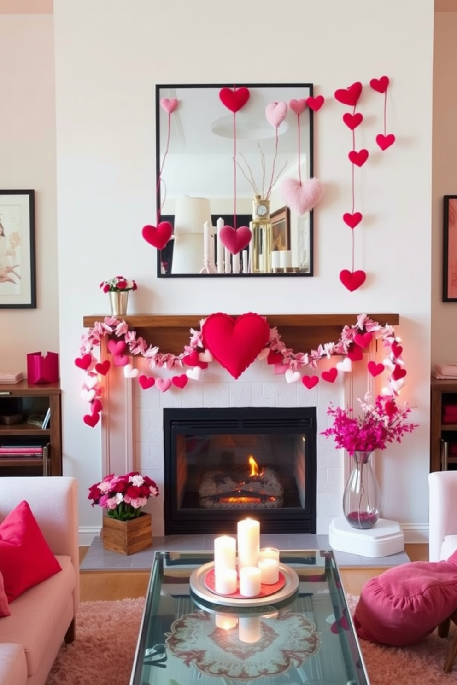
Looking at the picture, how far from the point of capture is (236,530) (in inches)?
154

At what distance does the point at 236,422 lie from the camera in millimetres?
3873

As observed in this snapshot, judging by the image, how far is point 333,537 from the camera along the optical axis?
3678 millimetres

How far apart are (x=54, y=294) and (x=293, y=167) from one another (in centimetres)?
161

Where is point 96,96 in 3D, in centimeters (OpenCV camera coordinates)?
(-68, -126, 372)

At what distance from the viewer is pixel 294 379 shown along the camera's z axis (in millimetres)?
3688

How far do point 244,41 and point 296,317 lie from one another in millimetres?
1437

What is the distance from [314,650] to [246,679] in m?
0.25

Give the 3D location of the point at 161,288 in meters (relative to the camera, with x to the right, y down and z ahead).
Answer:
(-0.35, -0.28, 3.80)

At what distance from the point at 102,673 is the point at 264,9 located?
3136mm

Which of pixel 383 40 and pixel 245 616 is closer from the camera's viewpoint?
pixel 245 616

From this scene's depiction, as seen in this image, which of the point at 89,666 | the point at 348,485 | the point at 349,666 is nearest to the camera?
the point at 349,666

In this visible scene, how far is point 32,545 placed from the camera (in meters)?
2.48

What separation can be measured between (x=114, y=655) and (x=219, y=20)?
3.00 m

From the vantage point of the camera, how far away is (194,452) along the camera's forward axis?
4.00m

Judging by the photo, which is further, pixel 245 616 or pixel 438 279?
pixel 438 279

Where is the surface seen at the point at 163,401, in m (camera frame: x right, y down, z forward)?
(-0.34, 0.32, 3.86)

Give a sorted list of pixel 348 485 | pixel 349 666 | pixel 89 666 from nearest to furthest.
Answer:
pixel 349 666
pixel 89 666
pixel 348 485

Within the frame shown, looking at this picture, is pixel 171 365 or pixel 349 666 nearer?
pixel 349 666

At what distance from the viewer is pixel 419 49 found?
370 centimetres

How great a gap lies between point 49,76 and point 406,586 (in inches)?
132

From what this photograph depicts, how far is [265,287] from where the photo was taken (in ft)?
12.5

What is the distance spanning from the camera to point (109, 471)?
3834 mm
